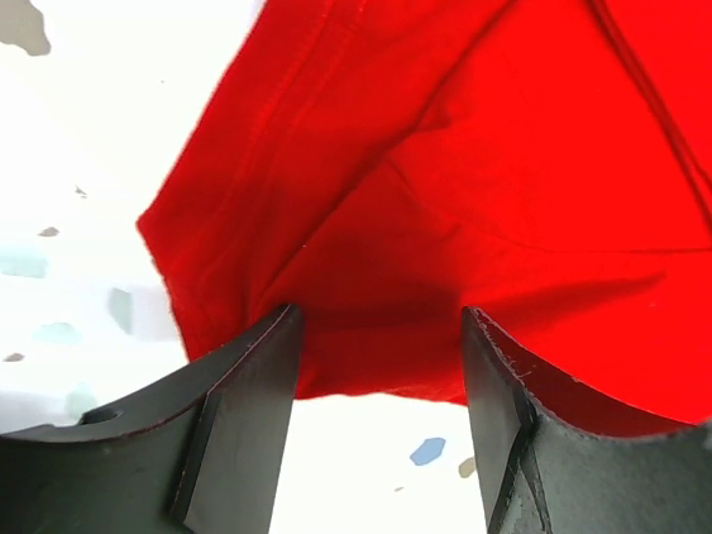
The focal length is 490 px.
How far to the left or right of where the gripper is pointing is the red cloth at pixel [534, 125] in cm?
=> right: 4.6 cm
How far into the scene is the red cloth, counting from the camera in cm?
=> approx. 14.4 cm
